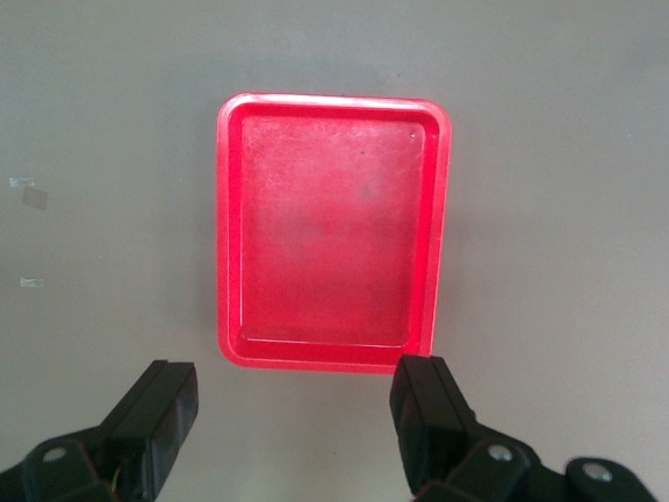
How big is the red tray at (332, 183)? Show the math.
Actual size ~ 33.3 cm
Opposite edges: (324, 369), (335, 96)
Size in pixels = sqrt((335 - 324)**2 + (369 - 96)**2) = 273 px
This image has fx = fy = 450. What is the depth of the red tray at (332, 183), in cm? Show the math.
Distance from the camera = focal length * actual size / size in pixels = 450 * 33.3 / 273 = 54.9 cm
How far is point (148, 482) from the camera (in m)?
0.126
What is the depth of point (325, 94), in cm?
52.8
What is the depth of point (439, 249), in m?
0.535
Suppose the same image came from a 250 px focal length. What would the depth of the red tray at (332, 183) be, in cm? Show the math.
Distance from the camera = focal length * actual size / size in pixels = 250 * 33.3 / 273 = 30.5 cm
